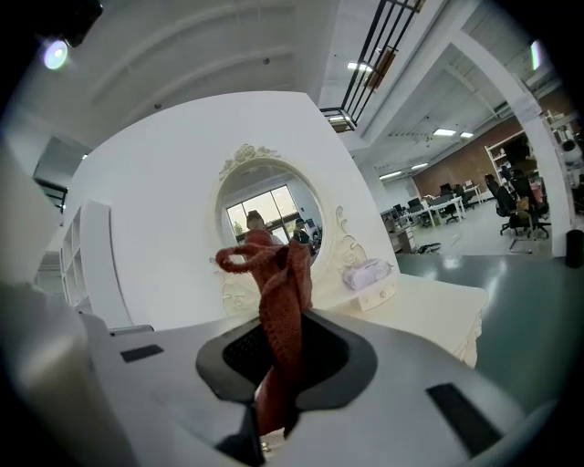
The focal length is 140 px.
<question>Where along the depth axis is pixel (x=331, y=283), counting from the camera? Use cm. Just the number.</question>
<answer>53.2</answer>
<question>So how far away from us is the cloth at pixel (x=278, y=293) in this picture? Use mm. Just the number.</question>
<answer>90</answer>
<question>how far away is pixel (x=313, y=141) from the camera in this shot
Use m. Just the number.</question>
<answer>0.611</answer>
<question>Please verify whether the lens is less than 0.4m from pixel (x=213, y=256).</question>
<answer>no</answer>
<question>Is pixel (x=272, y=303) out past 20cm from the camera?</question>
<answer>no</answer>
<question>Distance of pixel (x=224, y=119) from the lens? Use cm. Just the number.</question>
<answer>59.4</answer>
